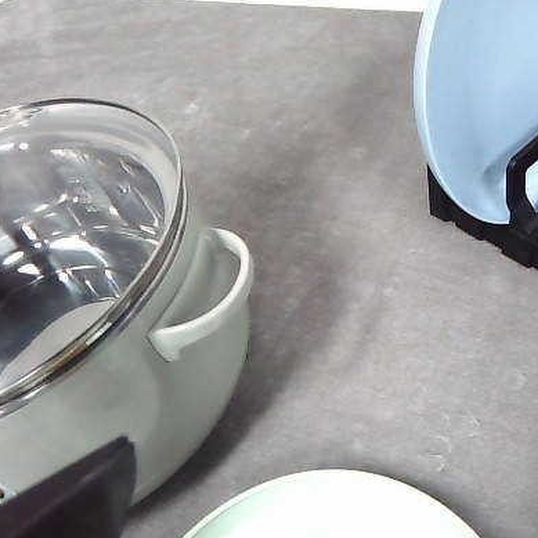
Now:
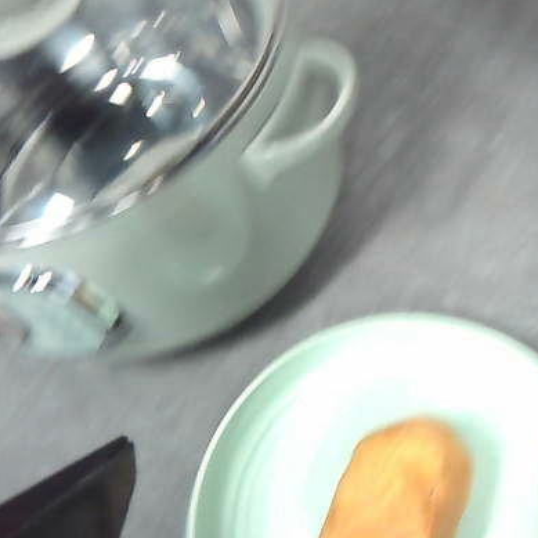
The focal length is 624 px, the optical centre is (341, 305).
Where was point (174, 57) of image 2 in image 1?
[82, 229]
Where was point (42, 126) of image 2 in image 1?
out of view
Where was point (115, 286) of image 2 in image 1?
[20, 473]
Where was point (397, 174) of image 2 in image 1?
[301, 326]
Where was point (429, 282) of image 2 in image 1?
[337, 429]
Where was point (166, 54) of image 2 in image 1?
[73, 228]
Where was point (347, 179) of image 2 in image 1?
[255, 332]
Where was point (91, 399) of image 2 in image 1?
out of view
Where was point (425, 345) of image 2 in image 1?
[335, 495]
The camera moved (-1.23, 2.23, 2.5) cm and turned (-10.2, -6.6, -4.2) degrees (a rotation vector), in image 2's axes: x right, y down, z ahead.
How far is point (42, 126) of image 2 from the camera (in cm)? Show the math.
Same point in image 1: out of view, so can't triangulate
Depth by eye ≈ 41.5 cm
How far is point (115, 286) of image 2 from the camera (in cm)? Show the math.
Same point in image 1: (20, 473)
Lens distortion: small
With the camera's turn undone = (20, 473) rotated by (10.2, 6.6, 4.2) degrees = (107, 333)
Disparity in y = 333 - 286 = 47 px
Pixels from centre = 333 - 305 = 28 px
Depth = (focal length × move down - pixels from centre × move ahead) / disparity = (624 × 2.23 - 28 × 2.5) / 47 = (1391.52 - 70) / 47 = 1321.52 / 47 = 28.1 cm
